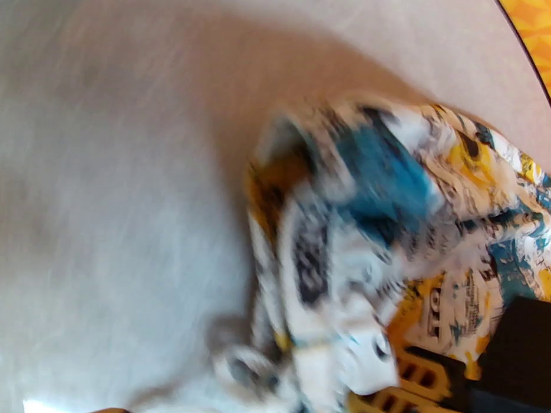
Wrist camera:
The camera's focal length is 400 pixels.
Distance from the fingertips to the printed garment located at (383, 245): 10.4 centimetres.
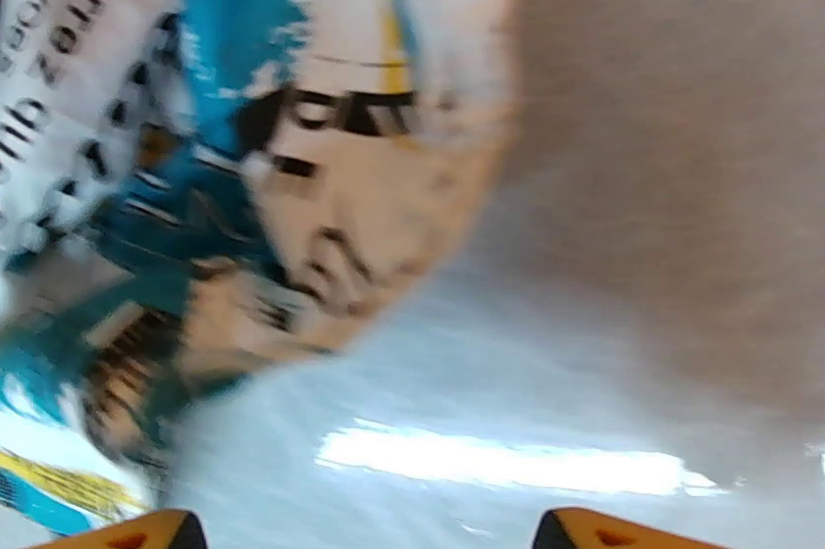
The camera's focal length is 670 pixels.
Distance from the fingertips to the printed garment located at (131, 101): 9.8 centimetres.
